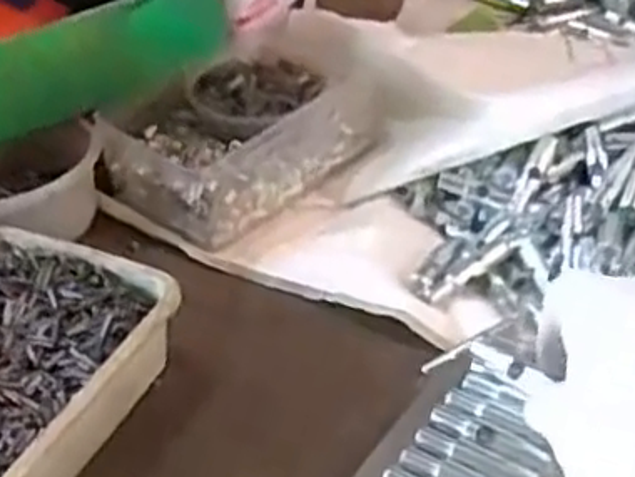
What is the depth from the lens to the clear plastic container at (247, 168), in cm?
61.1
